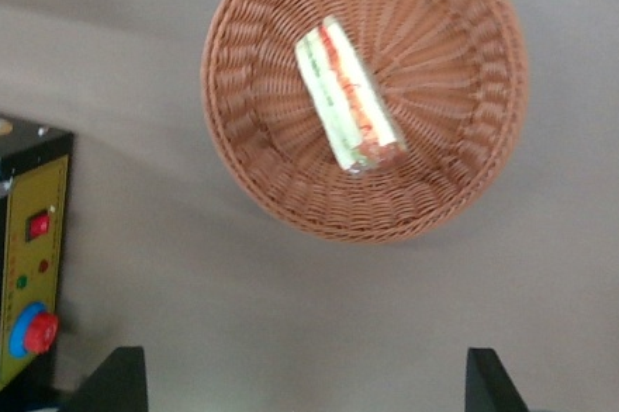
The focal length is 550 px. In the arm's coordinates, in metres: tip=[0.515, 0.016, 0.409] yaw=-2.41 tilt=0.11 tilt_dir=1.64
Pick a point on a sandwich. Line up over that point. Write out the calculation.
Sandwich: at (343, 93)
Where the gripper would land: (356, 160)
Gap right in the image ≈ -0.012 m
Gap up in the image ≈ 0.050 m
Image right, in the arm's axes = (cos(yaw), sin(yaw)) = (cos(-2.41), sin(-2.41)) = (-0.744, -0.668)
Image up, in the arm's axes = (-sin(yaw), cos(yaw)) = (0.668, -0.744)
Move = gap right × image right + gap up × image up = -0.012 × (-0.744, -0.668) + 0.050 × (0.668, -0.744) = (0.042, -0.029) m
Target = tip + move = (0.515, 0.016) + (0.042, -0.029) = (0.557, -0.013) m
Length of the move = √(0.042² + (-0.029)²) = 0.051 m
Lined up before moving (within 0.02 m)? 0.051 ≥ 0.02, so no
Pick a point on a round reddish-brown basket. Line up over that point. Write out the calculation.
Round reddish-brown basket: at (462, 34)
Where the gripper would land: (356, 160)
Gap right in the image ≈ 0.095 m
Gap up in the image ≈ 0.096 m
Image right, in the arm's axes = (cos(yaw), sin(yaw)) = (cos(-2.41), sin(-2.41)) = (-0.744, -0.668)
Image up, in the arm's axes = (-sin(yaw), cos(yaw)) = (0.668, -0.744)
Move = gap right × image right + gap up × image up = 0.095 × (-0.744, -0.668) + 0.096 × (0.668, -0.744) = (-0.007, -0.135) m
Target = tip + move = (0.515, 0.016) + (-0.007, -0.135) = (0.508, -0.119) m
Length of the move = √((-0.007)² + (-0.135)²) = 0.135 m
Lined up before moving (within 0.02 m)? 0.135 ≥ 0.02, so no
